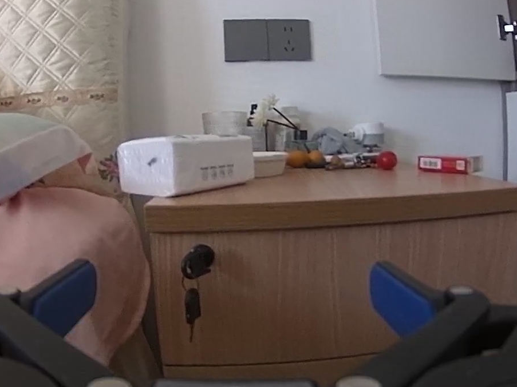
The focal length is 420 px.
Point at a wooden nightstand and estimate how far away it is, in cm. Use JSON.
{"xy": [334, 196], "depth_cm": 38.9}
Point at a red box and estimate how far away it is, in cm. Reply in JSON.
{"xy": [450, 162], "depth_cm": 52.9}
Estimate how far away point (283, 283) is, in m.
0.388
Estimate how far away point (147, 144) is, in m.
0.428
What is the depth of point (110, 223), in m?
0.548
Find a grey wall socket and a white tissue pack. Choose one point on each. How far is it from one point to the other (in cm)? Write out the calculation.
Grey wall socket: pixel (259, 39), depth ≈ 81.2 cm
White tissue pack: pixel (182, 164), depth ≈ 41.7 cm
Gap in the image plane ≈ 26.7 cm
Depth gap = 81.2 − 41.7 = 39.5 cm
Straight-line distance = √(gap in the image plane² + depth gap²) = √(26.7² + 39.5²) = 47.7 cm
